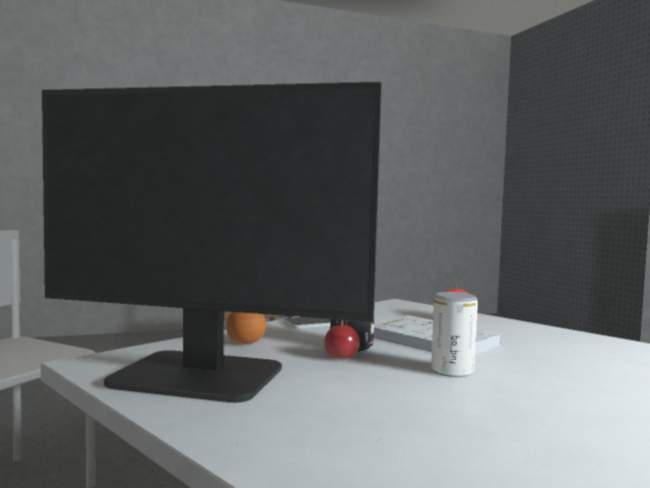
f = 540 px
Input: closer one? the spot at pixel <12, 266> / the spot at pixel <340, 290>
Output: The spot at pixel <340, 290>.
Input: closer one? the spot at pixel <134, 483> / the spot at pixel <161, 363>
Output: The spot at pixel <161, 363>.
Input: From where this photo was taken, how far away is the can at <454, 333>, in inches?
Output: 31.8 inches.
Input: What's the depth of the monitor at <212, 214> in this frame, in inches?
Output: 30.0 inches.
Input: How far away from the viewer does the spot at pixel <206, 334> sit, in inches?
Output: 31.1 inches.
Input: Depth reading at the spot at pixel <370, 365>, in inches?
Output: 34.1 inches.
